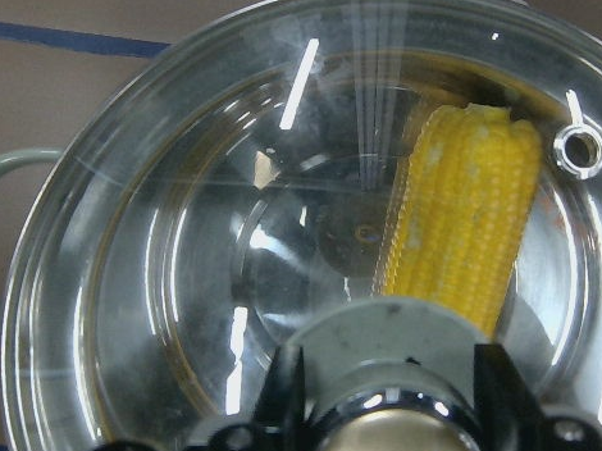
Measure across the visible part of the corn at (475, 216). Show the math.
Physical size ≈ 4.9 cm
Endpoints: (401, 195), (523, 230)
Size in pixels = √((523 - 401)² + (230 - 195)²) = 127 px
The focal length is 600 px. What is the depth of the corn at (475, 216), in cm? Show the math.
Depth = focal length × physical size / size in pixels = 600 × 4.9 / 127 = 23.1 cm
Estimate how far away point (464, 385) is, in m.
0.150
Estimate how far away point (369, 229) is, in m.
0.281
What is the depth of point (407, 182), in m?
0.241
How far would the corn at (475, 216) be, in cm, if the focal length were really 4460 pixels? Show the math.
Depth = focal length × physical size / size in pixels = 4460 × 4.9 / 127 = 172.1 cm
